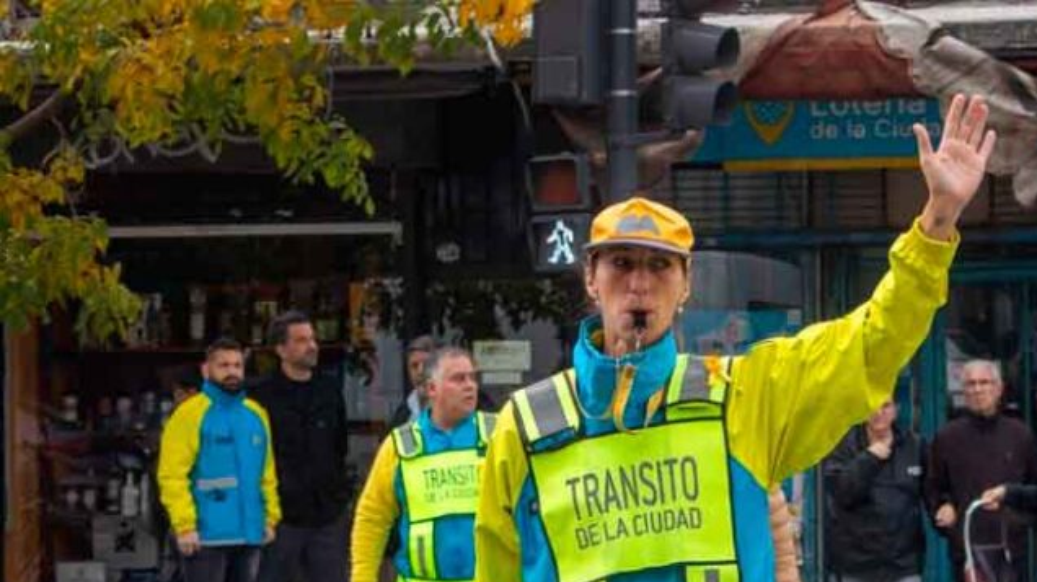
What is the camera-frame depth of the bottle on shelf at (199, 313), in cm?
1887.5
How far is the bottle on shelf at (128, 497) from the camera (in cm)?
1901.6
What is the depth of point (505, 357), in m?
18.297
